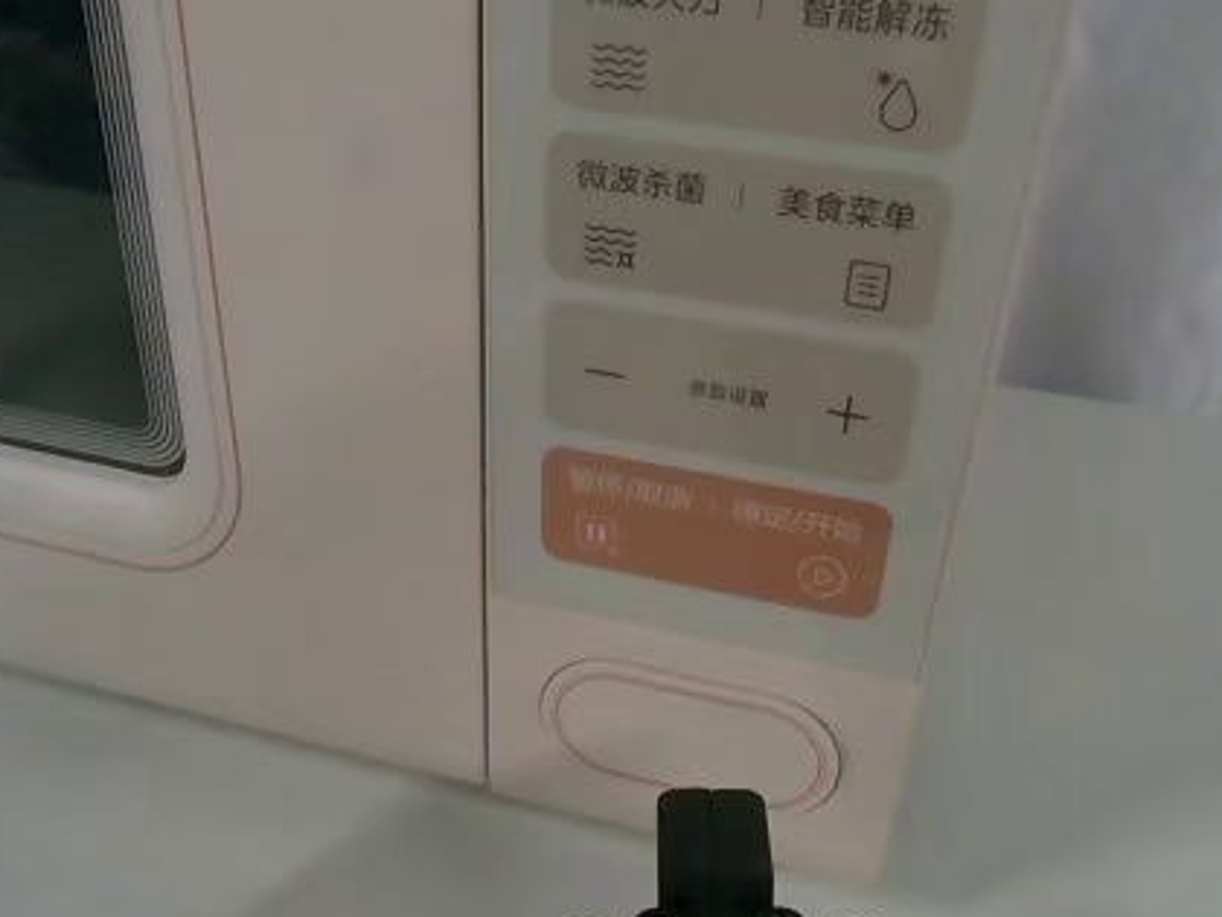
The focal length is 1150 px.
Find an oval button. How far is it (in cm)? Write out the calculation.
Pixel: (638, 723)
Edge pixels: (541, 705), (840, 767)
Span in pixels = √((840 − 541)² + (767 − 705)²) = 305 px
Physical span ≈ 5.8 cm
Depth = focal length × physical span / span in pixels = 1150 × 5.8 / 305 = 21.9 cm
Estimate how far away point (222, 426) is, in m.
0.210
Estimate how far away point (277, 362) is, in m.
0.200
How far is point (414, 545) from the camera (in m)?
0.211
